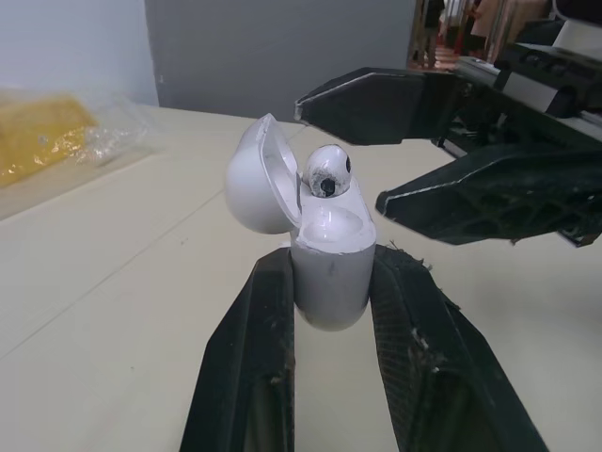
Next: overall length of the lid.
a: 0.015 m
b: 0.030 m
b
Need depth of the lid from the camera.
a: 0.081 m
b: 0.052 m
a
